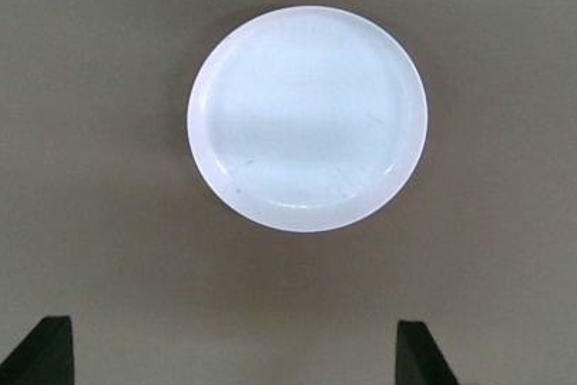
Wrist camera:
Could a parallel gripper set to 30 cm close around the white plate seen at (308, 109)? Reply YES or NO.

YES

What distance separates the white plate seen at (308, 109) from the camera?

about 43.0 cm

